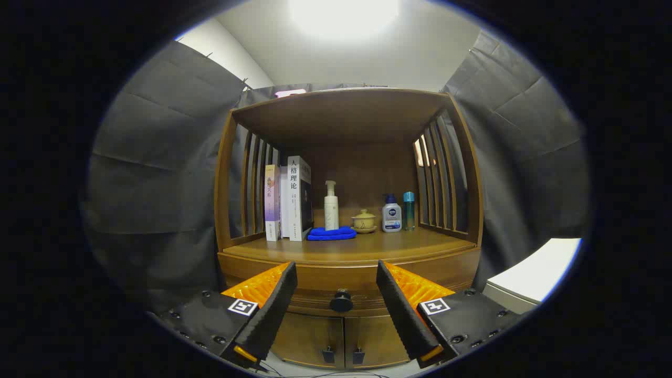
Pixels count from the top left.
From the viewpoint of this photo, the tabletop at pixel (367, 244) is 378 mm away.
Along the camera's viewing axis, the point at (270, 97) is 1010 mm out.
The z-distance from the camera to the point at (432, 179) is 465 mm.
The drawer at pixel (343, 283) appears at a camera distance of 253 mm.
